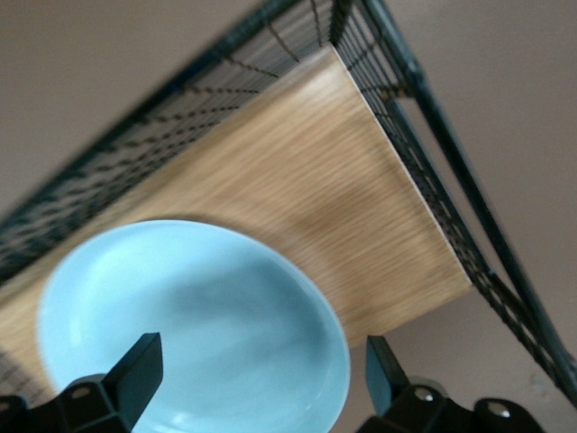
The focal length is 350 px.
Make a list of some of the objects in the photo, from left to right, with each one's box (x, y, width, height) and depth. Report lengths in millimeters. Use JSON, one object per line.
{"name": "black wire rack", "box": [0, 0, 577, 407], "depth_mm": 114}
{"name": "light blue bowl", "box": [39, 220, 311, 213], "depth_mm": 208}

